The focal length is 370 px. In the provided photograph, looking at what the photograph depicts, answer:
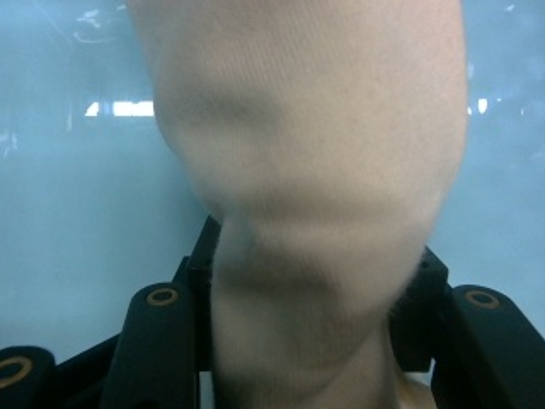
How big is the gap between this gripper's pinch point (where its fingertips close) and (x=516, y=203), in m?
0.071

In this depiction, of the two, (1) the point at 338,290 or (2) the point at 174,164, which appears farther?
(2) the point at 174,164

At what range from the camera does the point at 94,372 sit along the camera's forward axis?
64 millimetres

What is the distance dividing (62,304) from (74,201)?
3.1 cm

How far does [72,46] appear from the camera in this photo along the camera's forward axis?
11.6 cm

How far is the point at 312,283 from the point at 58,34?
0.115 metres

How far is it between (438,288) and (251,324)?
0.125ft

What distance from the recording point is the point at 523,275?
118 mm

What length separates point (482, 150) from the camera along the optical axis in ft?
0.393

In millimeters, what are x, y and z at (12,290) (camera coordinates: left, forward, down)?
(79, 110, 26)

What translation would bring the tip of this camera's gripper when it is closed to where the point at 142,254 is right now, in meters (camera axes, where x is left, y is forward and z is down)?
(0.048, 0.000, 0.009)

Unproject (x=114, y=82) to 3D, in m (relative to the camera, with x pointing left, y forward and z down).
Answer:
(0.050, 0.116, -0.039)

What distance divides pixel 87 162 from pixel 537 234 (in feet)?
0.472

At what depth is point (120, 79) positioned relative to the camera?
0.116 m

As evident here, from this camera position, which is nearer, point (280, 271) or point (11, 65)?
point (280, 271)

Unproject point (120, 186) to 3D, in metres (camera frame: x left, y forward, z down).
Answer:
(0.048, 0.114, -0.006)

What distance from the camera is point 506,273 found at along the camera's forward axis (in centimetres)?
11.8

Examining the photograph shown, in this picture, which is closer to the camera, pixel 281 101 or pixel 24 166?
pixel 281 101

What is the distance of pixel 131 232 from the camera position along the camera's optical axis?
113 mm

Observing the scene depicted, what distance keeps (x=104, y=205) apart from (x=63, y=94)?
38 millimetres

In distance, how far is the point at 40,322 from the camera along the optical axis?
0.110 meters

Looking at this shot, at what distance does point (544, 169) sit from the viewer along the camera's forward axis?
12.0 centimetres

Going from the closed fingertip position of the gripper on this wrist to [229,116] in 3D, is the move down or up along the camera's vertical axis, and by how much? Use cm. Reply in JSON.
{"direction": "up", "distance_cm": 2.0}

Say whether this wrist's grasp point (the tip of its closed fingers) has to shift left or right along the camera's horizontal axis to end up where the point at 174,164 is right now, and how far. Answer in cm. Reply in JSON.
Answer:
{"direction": "left", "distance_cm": 3.8}
